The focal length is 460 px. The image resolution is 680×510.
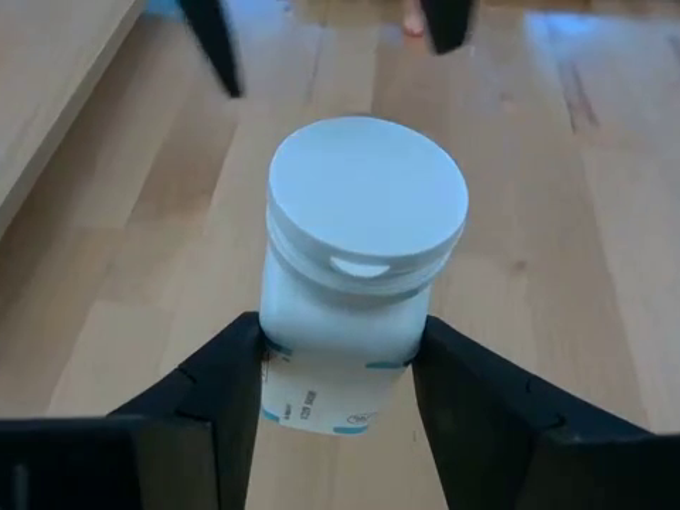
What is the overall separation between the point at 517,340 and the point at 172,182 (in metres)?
0.224

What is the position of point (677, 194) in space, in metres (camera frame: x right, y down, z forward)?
(0.209, -0.037, 0.300)

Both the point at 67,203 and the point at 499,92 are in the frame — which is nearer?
the point at 67,203

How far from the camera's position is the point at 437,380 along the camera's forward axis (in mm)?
89

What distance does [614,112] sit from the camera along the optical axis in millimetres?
343

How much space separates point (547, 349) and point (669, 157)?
177 mm

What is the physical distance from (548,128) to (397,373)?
29.0 centimetres

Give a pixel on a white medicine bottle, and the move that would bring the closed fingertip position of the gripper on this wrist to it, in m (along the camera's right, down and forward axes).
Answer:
[359, 255], offset (0.002, -0.020, -0.031)

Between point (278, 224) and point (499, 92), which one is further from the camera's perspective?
point (499, 92)

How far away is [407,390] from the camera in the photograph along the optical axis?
223mm

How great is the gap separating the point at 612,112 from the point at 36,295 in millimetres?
397

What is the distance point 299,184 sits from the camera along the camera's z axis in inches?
3.38

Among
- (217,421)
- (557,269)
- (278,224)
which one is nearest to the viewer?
(217,421)

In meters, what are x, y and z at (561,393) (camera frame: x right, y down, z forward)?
(0.033, 0.021, 0.070)

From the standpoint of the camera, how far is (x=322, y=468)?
201mm

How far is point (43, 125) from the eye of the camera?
252 millimetres

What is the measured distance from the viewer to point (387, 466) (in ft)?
0.668

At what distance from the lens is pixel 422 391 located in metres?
0.097
